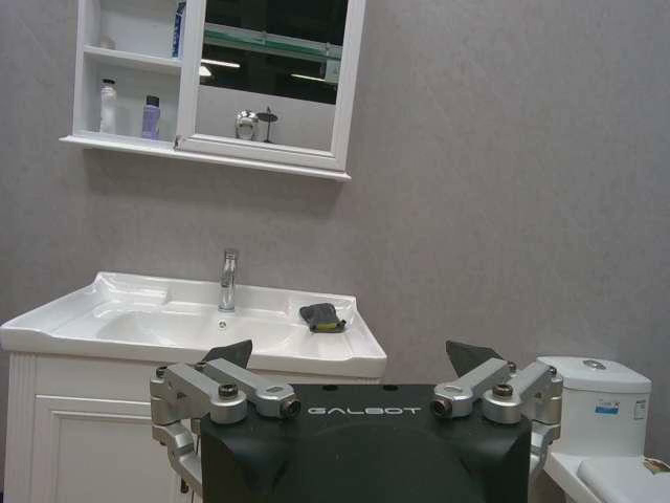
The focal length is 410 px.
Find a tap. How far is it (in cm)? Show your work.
Location: (226, 306)
Opposite edges: (225, 312), (230, 249)
Size in pixels = √((230 − 225)² + (312 − 249)²) = 63 px
Physical size ≈ 18.5 cm
Depth = focal length × physical size ÷ size in pixels = 410 × 18.5 ÷ 63 = 120.4 cm
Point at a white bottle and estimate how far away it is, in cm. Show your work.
Location: (108, 93)
Opposite edges: (107, 132), (109, 79)
Size in pixels = √((109 − 107)² + (132 − 79)²) = 53 px
Physical size ≈ 13.7 cm
Depth = focal length × physical size ÷ size in pixels = 410 × 13.7 ÷ 53 = 106.0 cm
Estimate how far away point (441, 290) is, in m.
1.299
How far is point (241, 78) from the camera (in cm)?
109.1
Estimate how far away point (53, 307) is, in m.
0.916
